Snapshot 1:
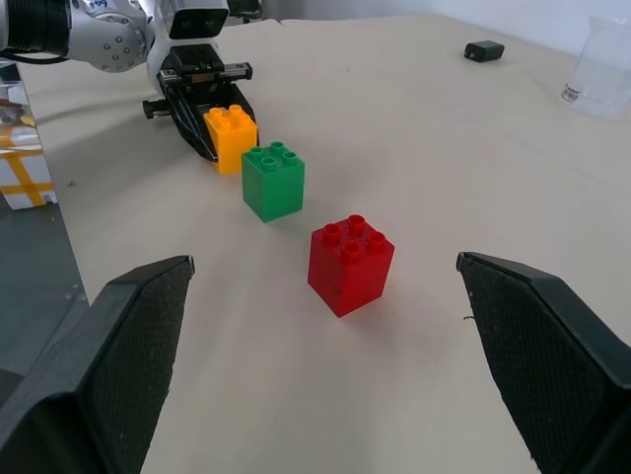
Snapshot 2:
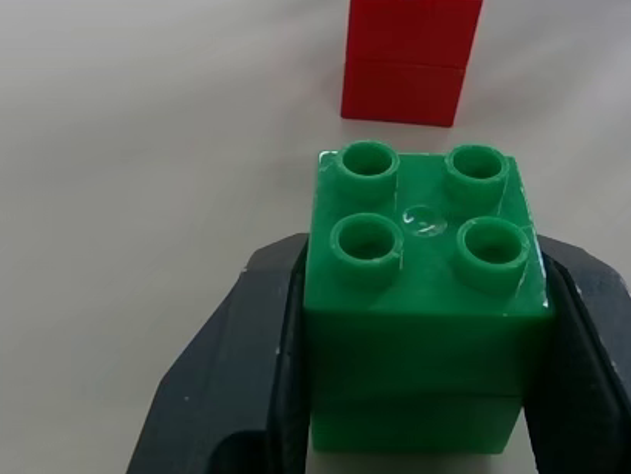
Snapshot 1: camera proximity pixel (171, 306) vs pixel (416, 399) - Pixel (171, 306)
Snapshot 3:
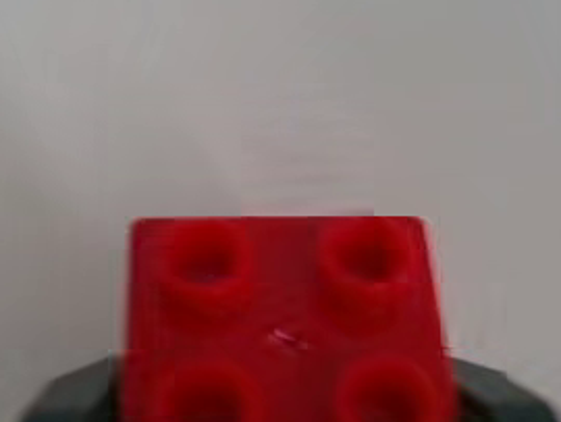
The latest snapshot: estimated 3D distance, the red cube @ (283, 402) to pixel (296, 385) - 2 millimetres
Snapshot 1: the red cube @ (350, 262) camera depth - 190 millimetres
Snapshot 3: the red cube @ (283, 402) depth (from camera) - 75 millimetres
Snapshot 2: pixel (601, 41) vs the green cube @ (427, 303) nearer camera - The green cube @ (427, 303)
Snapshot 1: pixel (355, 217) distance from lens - 213 millimetres
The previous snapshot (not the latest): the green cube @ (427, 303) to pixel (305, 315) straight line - 15 millimetres
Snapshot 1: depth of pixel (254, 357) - 195 millimetres
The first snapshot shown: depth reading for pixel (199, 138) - 301 millimetres
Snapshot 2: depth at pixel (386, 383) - 85 millimetres
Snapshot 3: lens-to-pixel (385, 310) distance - 80 millimetres
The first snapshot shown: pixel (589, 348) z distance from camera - 60 millimetres
